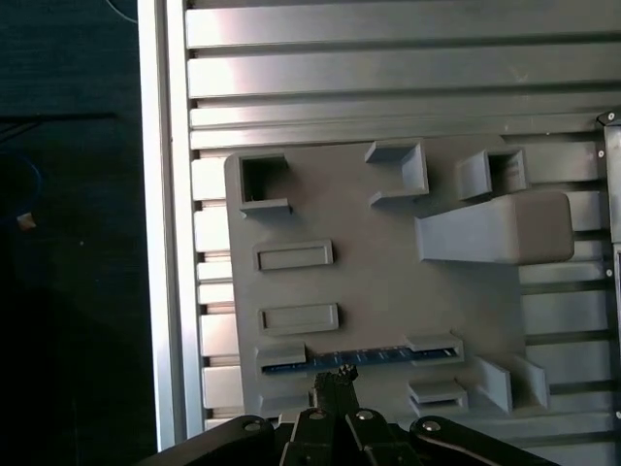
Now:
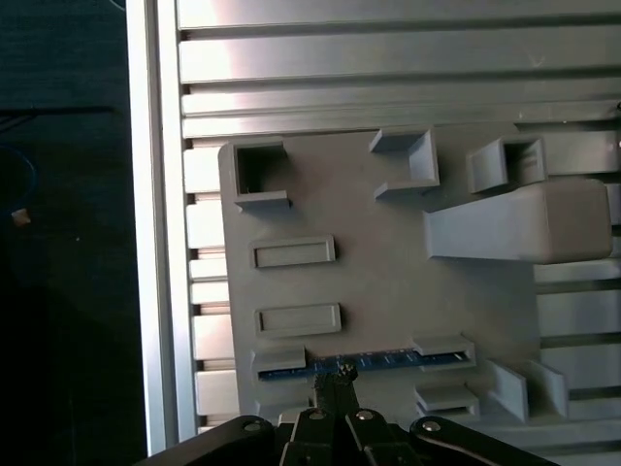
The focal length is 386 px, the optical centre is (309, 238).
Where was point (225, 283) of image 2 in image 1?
[230, 285]
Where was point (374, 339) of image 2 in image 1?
[369, 336]
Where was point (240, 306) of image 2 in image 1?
[244, 306]
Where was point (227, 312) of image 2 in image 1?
[232, 311]
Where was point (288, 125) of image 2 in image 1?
[289, 137]
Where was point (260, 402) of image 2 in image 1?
[263, 396]
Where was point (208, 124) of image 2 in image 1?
[214, 136]
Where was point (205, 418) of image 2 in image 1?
[211, 411]
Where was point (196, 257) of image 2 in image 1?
[203, 260]
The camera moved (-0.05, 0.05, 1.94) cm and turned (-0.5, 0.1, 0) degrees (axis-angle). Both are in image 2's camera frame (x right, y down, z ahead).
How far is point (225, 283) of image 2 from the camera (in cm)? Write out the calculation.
In image 1: (230, 285)
Lens distortion: small
Corrected for the turn = (230, 285) rotated by (0.5, -0.1, 0) degrees = (229, 282)
Parallax in x = 229 − 225 = 4 px, too small to triangulate
Estimated depth ≈ 27.4 cm
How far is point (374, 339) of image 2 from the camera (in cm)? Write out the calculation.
In image 1: (369, 336)
Lens distortion: small
Corrected for the turn = (369, 336) rotated by (0.5, -0.1, 0) degrees = (368, 332)
Parallax in y = 332 − 339 = -7 px, too small to triangulate
Estimated depth ≈ 26.9 cm
